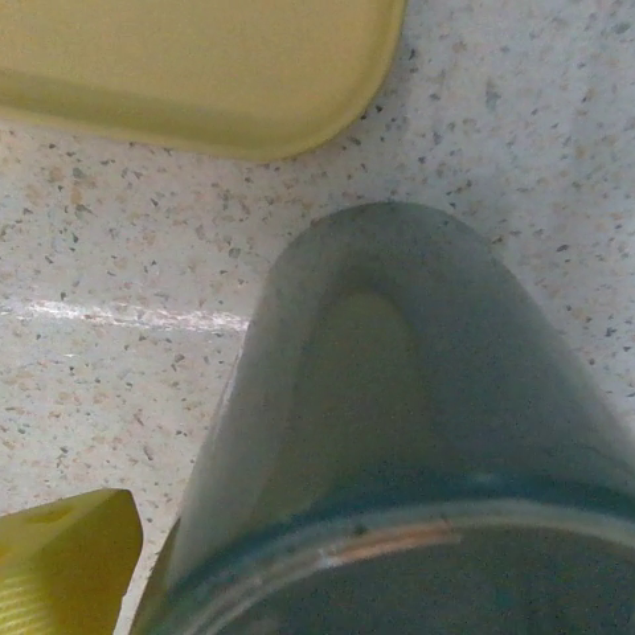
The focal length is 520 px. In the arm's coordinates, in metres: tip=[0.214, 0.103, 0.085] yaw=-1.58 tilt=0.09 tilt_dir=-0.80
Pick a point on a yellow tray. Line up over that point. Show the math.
Yellow tray: at (255, 80)
Spot straight below the gripper: (377, 339)
Gap right in the image ≈ -0.029 m
Gap up in the image ≈ 0.076 m
Image right, in the arm's axes = (cos(yaw), sin(yaw)) = (cos(-1.58), sin(-1.58)) = (-0.009, -1.000)
Image up, in the arm's axes = (-sin(yaw), cos(yaw)) = (1.000, -0.009)
Move = gap right · image right + gap up · image up = -0.029 · (-0.009, -1.000) + 0.076 · (1.000, -0.009) = (0.076, 0.028) m
Goal = tip + move = (0.214, 0.103) + (0.076, 0.028) = (0.290, 0.131) m
Distance to move = √(0.076² + 0.028²) = 0.081 m
Lined up already (within 0.02 m)? 0.081 ≥ 0.02, so no
